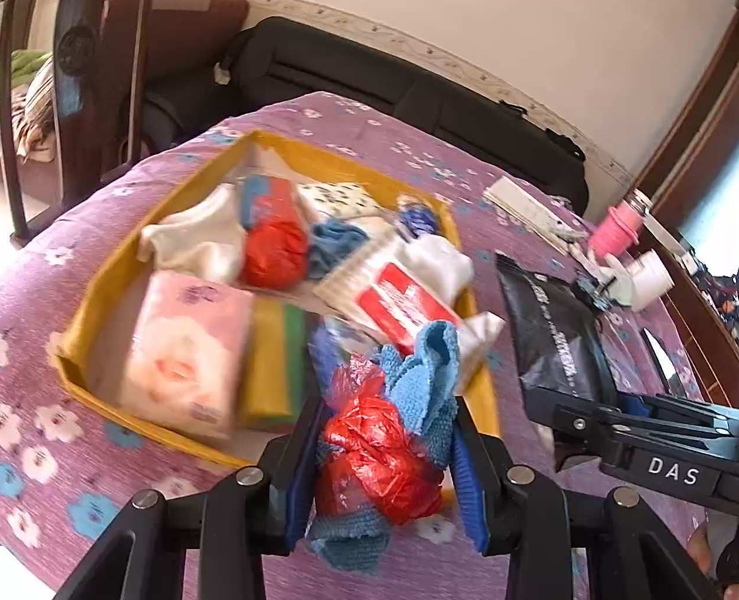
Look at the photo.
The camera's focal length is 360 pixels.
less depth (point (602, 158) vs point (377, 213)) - Point (377, 213).
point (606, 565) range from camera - 4.5 cm.
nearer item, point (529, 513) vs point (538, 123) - Point (529, 513).
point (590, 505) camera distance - 6.1 cm.
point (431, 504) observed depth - 8.8 cm.
